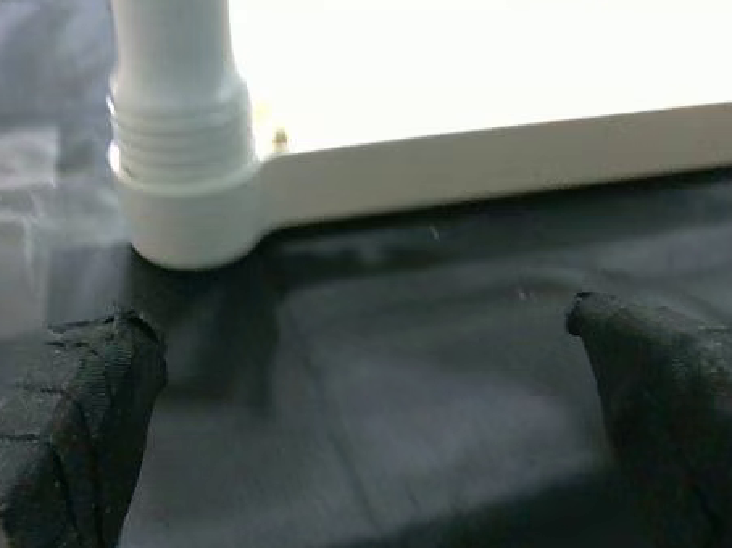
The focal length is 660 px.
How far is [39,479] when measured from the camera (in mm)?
62

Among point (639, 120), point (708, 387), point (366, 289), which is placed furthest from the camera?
point (639, 120)

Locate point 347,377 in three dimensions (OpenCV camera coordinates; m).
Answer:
(-0.006, 0.032, 0.199)

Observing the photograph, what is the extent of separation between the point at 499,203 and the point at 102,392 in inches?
8.74

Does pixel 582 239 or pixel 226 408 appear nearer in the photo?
pixel 226 408

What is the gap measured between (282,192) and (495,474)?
0.127 meters

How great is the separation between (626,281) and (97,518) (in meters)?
0.209

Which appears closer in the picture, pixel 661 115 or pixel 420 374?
pixel 420 374

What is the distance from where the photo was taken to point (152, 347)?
9.4 centimetres

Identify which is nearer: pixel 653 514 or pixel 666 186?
pixel 653 514

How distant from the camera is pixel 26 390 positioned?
0.071 metres

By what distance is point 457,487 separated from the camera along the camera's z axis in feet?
0.566

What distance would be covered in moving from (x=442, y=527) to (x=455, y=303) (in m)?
0.083

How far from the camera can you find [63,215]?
0.841ft

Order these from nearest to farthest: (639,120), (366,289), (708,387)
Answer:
(708,387) < (366,289) < (639,120)

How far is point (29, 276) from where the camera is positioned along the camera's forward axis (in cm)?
22.7

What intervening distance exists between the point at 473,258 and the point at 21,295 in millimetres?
161

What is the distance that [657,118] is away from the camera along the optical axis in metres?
0.281

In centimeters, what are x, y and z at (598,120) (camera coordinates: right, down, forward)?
(9.4, -6.2, 27.1)

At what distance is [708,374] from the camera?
7.4 cm

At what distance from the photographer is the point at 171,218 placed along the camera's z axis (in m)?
0.221

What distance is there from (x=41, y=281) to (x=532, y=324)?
17.1 centimetres

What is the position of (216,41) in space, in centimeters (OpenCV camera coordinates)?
(-4.6, -7.1, 19.7)
